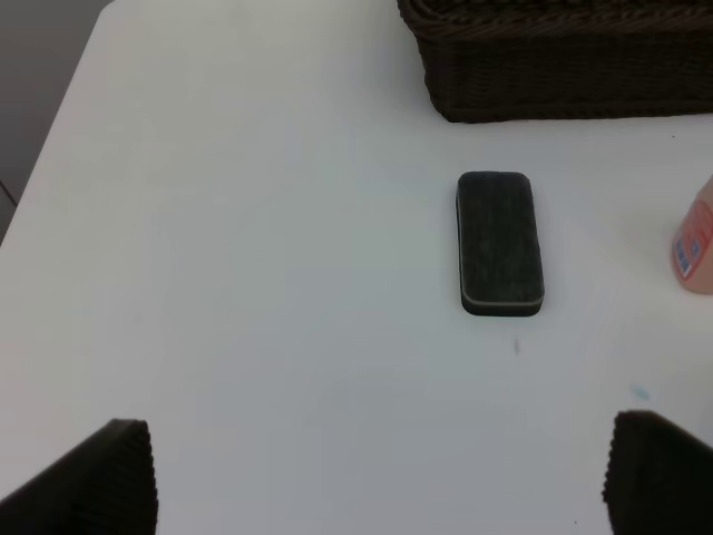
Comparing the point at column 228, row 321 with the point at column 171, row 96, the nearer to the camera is the point at column 228, row 321.
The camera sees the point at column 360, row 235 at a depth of 46.4 cm.
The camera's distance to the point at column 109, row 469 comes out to 10.1 cm.
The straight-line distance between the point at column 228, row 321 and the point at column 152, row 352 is 4.9 cm.
